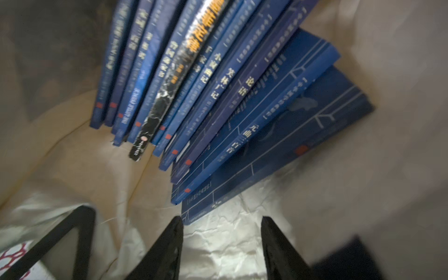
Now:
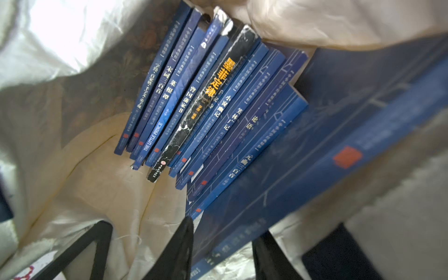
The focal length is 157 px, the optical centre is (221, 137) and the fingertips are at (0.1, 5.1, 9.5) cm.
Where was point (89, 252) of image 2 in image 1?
[70, 239]
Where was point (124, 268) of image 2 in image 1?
[113, 253]
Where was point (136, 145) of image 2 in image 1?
[115, 117]
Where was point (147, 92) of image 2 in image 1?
[117, 47]
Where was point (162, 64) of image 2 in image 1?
[132, 4]
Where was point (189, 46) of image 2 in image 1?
out of view
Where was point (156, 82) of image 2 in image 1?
[127, 32]
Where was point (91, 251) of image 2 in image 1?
[73, 238]
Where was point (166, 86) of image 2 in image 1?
[141, 40]
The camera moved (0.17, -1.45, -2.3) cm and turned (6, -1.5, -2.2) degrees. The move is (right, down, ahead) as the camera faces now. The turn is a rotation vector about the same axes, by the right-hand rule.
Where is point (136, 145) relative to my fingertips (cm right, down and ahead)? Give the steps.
Match in image 1: (115, 117)
Lens distortion: small, but non-square pixels can throw off triangulation
Depth ≈ 18.5 cm
Right of the camera = (x − centre x) × depth ÷ focal length = (136 − 221) × 18.5 ÷ 157 = -10.0 cm
Down from the camera = (y − centre y) × depth ÷ focal length = (145 − 137) × 18.5 ÷ 157 = 0.9 cm
Offset = (right, down, depth) − fingertips = (-10.0, 0.9, 18.5) − (0.1, 5.1, 9.5) = (-10.1, -4.2, 9.0) cm
Would the fingertips close on that exact spot? no
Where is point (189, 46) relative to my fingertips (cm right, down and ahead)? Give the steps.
Match in image 1: out of view, so can't triangulate
Depth ≈ 13.0 cm
Right of the camera ≈ -2.7 cm
Down from the camera ≈ -7.0 cm
Offset = (right, down, depth) − fingertips = (-2.7, -7.0, 13.0) − (0.1, 5.1, 9.5) = (-2.8, -12.1, 3.5) cm
Would the fingertips close on that exact spot? no
